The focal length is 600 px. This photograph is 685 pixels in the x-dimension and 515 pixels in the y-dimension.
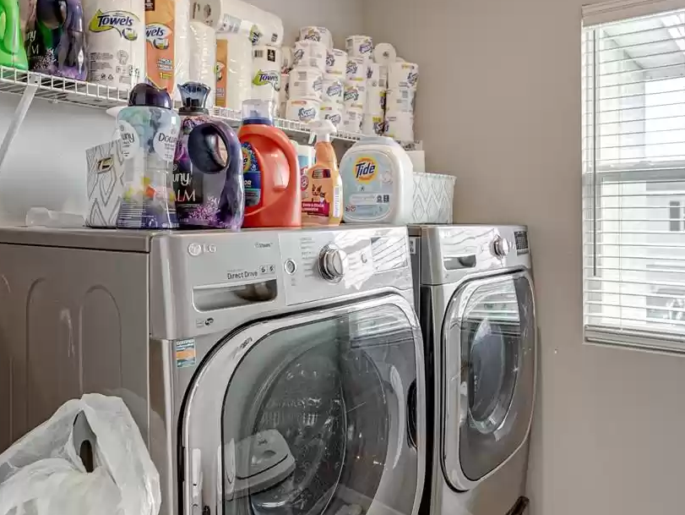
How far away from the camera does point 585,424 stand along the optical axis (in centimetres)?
224

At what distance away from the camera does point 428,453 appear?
5.63 ft

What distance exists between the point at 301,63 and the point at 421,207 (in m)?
0.69

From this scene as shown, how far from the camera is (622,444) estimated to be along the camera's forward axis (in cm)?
217

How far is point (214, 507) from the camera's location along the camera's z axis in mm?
1109

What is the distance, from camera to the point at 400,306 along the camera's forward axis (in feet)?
5.06

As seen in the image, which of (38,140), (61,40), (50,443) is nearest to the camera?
(50,443)

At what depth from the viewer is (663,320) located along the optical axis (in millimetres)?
2085

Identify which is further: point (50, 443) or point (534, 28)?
point (534, 28)

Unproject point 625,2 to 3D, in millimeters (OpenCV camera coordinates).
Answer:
(1017, -915, 2073)

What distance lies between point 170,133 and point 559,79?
1.59m

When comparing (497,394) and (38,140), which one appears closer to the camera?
(38,140)

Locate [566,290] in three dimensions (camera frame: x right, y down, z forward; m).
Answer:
(0.85, 0.12, 2.26)

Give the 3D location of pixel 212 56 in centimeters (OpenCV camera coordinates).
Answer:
(-40, -62, 184)

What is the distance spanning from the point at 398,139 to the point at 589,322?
1065mm

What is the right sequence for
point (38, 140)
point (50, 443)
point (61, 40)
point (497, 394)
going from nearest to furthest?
point (50, 443), point (61, 40), point (38, 140), point (497, 394)

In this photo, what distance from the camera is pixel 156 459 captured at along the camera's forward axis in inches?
42.2

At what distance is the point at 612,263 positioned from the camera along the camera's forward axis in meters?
2.20

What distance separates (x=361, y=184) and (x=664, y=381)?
4.09 ft

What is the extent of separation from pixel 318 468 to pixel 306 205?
2.39ft

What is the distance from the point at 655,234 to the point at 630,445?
756 millimetres

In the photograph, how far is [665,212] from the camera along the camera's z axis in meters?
2.08

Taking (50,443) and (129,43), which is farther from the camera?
(129,43)
